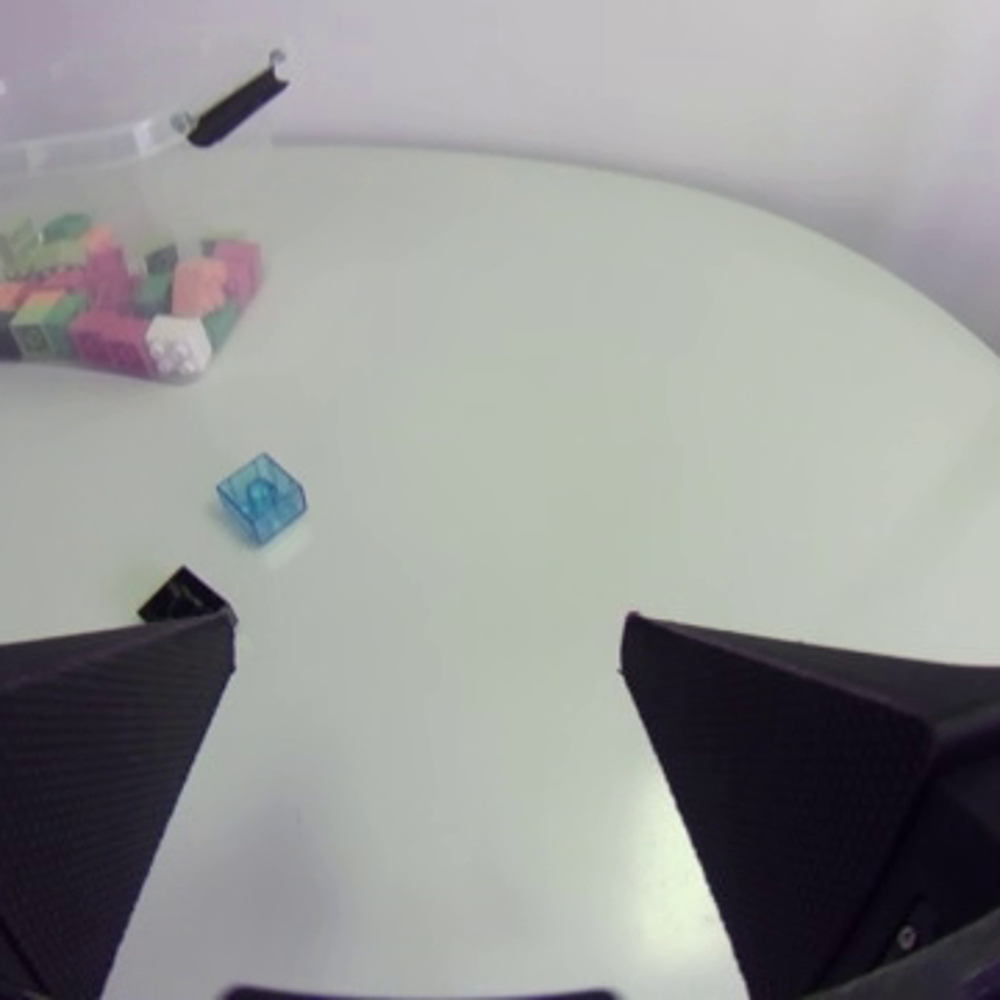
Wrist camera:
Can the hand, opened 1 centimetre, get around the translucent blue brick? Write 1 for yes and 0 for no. 0
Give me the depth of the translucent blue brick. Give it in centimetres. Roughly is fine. 30 centimetres.
